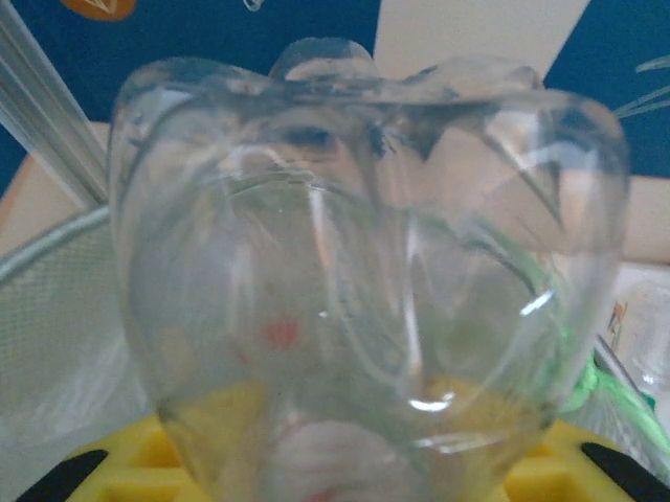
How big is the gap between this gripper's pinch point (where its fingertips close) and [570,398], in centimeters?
9.3

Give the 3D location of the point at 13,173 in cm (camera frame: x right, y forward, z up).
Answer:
(-27.0, 34.1, 6.5)

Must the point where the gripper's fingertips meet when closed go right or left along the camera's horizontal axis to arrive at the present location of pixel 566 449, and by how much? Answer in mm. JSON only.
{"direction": "right", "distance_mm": 35}

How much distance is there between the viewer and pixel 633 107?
307 millimetres

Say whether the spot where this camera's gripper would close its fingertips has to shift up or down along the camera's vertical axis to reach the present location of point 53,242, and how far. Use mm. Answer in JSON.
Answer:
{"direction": "up", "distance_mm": 38}

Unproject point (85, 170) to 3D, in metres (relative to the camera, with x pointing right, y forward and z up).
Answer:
(-0.246, 0.401, 0.078)

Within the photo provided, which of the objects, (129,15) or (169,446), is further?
(129,15)

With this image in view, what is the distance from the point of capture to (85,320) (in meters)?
0.170

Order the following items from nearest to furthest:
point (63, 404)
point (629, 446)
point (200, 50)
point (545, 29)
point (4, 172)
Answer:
1. point (629, 446)
2. point (63, 404)
3. point (545, 29)
4. point (200, 50)
5. point (4, 172)

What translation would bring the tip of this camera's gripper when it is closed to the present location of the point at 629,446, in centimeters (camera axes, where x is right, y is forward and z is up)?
(9.2, 3.6, -2.7)

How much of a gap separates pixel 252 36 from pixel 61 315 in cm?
22.0

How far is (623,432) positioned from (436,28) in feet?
0.810

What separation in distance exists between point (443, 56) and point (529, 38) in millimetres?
55

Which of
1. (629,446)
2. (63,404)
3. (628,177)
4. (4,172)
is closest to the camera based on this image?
(629,446)

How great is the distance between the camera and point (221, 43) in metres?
0.292

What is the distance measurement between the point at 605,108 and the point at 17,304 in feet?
1.252

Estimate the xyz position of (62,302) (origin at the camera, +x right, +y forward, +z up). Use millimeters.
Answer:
(-107, 160, -21)

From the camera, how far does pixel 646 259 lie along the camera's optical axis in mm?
490

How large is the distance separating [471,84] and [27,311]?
0.295 m

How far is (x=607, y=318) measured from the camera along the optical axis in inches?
17.53

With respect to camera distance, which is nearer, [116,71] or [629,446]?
[629,446]

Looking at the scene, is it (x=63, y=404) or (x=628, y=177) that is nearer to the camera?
(x=63, y=404)

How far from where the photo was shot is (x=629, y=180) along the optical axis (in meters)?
0.376

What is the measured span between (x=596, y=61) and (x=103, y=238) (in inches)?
12.47

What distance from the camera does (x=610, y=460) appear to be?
0.062m

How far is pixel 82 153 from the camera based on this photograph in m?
0.387

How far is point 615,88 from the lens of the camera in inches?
11.57
